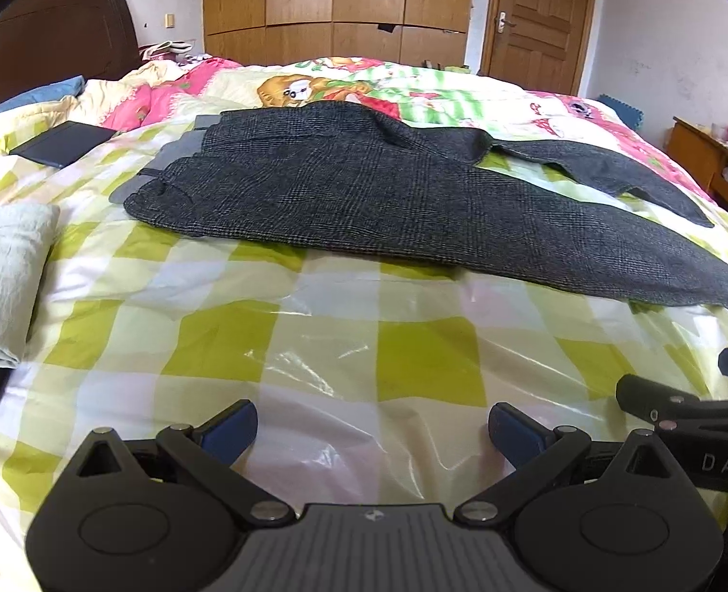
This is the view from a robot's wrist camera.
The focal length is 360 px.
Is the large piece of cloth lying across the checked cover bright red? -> No, it is dark grey or black.
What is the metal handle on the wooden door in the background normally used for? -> It is used to open and close the door.
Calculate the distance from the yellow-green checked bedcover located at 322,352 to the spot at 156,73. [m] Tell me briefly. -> 1.338 m
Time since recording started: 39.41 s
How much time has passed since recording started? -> 39.41 s
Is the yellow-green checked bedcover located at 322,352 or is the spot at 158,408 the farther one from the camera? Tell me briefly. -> The yellow-green checked bedcover located at 322,352.
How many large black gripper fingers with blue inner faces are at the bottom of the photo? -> Two
